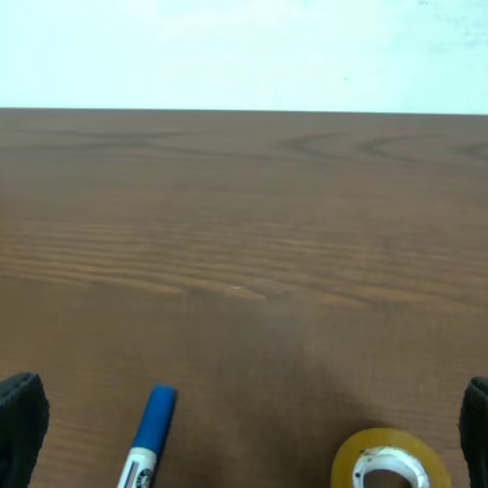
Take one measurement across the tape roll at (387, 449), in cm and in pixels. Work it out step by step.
Actual span ≈ 5.0 cm
Edges: (335, 458), (439, 458)
Span in pixels = 439 - 335 = 104 px
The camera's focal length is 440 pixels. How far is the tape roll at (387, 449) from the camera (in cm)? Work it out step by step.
Distance = focal length · actual span / span in pixels = 440 · 5.0 / 104 = 21.2 cm
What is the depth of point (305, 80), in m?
0.552
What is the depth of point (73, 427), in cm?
25.3
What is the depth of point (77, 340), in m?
0.302
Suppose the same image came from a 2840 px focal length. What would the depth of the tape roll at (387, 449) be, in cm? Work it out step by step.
Distance = focal length · actual span / span in pixels = 2840 · 5.0 / 104 = 136.5 cm
